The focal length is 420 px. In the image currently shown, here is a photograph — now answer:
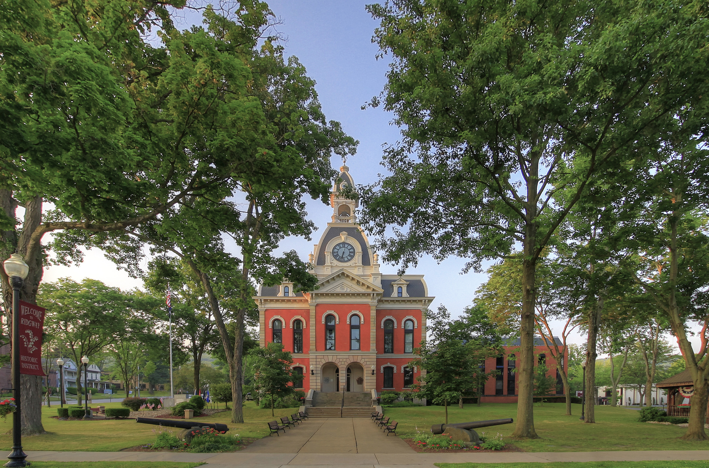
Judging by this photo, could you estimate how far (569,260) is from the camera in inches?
840

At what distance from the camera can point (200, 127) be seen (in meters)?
10.9

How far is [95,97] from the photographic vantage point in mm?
8023

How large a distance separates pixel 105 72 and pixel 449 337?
2061 centimetres

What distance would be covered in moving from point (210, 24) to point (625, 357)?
58603 millimetres

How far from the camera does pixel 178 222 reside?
12547mm

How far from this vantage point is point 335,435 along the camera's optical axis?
58.6 feet

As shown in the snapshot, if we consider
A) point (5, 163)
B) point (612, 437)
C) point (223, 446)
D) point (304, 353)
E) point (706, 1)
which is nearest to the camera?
point (5, 163)

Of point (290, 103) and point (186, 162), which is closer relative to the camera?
point (186, 162)

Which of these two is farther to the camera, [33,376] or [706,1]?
[33,376]

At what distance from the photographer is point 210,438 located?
13250 millimetres

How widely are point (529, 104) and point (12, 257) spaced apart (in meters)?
13.0

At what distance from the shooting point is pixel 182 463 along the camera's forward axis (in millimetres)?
10383

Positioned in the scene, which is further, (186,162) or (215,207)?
(215,207)

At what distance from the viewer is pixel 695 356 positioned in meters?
18.7

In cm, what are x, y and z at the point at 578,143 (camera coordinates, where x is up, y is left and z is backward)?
(305, -759, -1436)

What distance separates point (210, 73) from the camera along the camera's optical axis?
1029cm

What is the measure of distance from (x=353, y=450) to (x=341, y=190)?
373 inches

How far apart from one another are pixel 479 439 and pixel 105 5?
16047 millimetres

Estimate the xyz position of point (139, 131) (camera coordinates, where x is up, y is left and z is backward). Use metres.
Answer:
(2.56, 5.39, -10.62)

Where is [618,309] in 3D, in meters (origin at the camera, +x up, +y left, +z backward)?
(-4.39, -15.28, -24.52)

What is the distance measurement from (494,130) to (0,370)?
79.6m

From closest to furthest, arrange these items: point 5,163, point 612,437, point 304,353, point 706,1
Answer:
1. point 5,163
2. point 706,1
3. point 612,437
4. point 304,353
